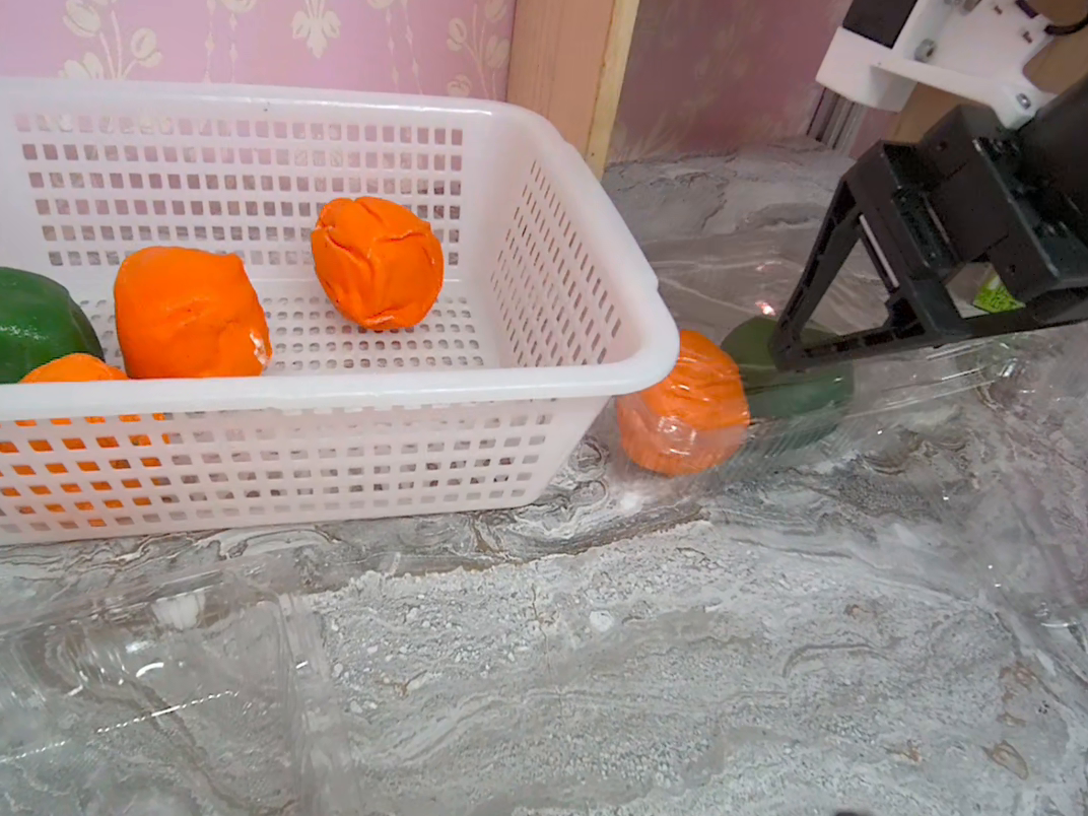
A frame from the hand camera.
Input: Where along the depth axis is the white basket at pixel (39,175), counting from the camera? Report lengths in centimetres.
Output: About 38 cm.
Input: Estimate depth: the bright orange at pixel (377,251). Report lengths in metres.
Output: About 0.38 m.
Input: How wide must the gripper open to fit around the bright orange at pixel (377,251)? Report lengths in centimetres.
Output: About 7 cm.
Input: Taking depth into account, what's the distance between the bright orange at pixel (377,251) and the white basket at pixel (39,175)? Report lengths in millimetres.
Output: About 195 mm.
